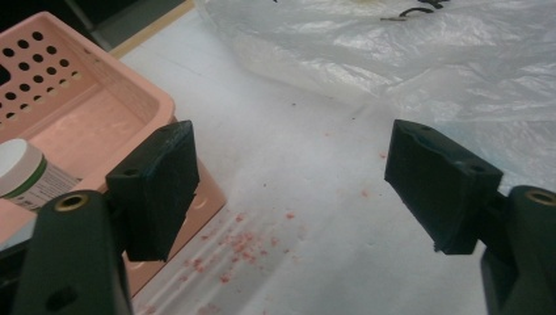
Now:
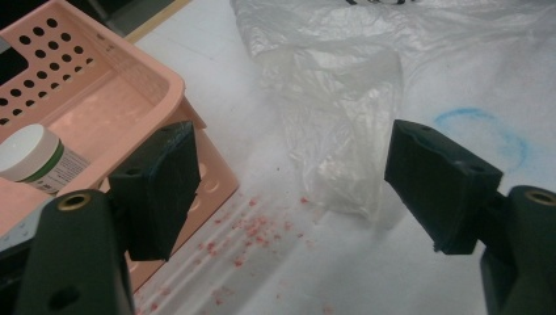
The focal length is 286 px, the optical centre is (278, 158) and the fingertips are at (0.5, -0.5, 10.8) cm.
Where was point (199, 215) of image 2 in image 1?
[187, 231]
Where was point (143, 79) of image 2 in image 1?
[131, 95]
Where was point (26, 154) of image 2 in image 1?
[8, 169]
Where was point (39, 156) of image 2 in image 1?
[21, 171]
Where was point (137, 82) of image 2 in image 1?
[123, 95]
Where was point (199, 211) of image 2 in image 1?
[187, 227]
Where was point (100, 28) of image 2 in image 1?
[85, 42]
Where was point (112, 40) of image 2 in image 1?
[97, 54]
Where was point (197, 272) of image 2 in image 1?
[183, 289]
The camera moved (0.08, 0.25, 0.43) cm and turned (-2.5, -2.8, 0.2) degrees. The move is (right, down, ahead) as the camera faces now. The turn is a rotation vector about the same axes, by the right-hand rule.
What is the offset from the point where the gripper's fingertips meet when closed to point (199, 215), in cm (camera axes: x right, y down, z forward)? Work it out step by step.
Same point in image 1: (187, 231)
Lens distortion: small
Without the rotation = (187, 231) rotated by (2.5, 2.8, -0.2) degrees = (203, 217)
Shift in x = 203 - 199 = 4 px, too small to triangulate
Estimated depth ≈ 17.0 cm
Right of the camera = (x - centre x) × depth / focal length = (199 - 278) × 17.0 / 286 = -4.7 cm
Down from the camera = (y - centre y) × depth / focal length = (215 - 158) × 17.0 / 286 = 3.4 cm
Offset = (right, down, depth) - fingertips = (-4.7, 3.4, 17.0) - (0.5, -0.5, 10.8) = (-5.2, 3.9, 6.2) cm
Between the fingers? no
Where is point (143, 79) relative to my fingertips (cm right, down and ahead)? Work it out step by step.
Same point in image 1: (131, 95)
Lens distortion: small
Without the rotation = (131, 95) rotated by (2.5, 2.8, -0.2) degrees = (147, 84)
Shift in y = 84 - 79 = 5 px, too small to triangulate
Estimated depth ≈ 18.7 cm
Right of the camera = (x - centre x) × depth / focal length = (143 - 278) × 18.7 / 286 = -8.8 cm
Down from the camera = (y - centre y) × depth / focal length = (79 - 158) × 18.7 / 286 = -5.2 cm
Offset = (right, down, depth) - fingertips = (-8.8, -5.2, 18.7) - (0.5, -0.5, 10.8) = (-9.3, -4.7, 7.9) cm
Between the fingers? no
